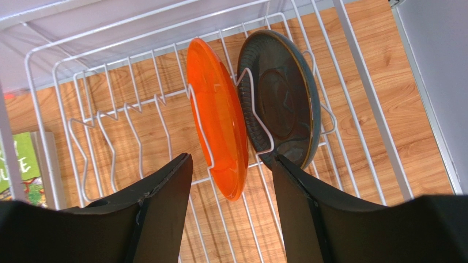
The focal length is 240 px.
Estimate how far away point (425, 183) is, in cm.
28.9
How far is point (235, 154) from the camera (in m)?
0.171
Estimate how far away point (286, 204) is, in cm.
10.6
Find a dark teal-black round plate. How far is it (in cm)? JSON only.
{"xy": [285, 88], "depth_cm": 20.1}
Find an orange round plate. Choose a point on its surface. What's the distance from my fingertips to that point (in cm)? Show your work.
Where the fingertips would meet: pixel (229, 157), depth: about 14.9 cm
Orange round plate: pixel (216, 95), depth: about 18.4 cm
Forward = object depth - fingertip depth = 18.4 - 14.9 = 3.5 cm
Right of the fingertips: about -1.0 cm
Down from the fingertips: about -4.5 cm
Straight-line distance = sqrt(forward^2 + right^2 + down^2) = sqrt(3.5^2 + (-1.0)^2 + (-4.5)^2) = 5.8 cm
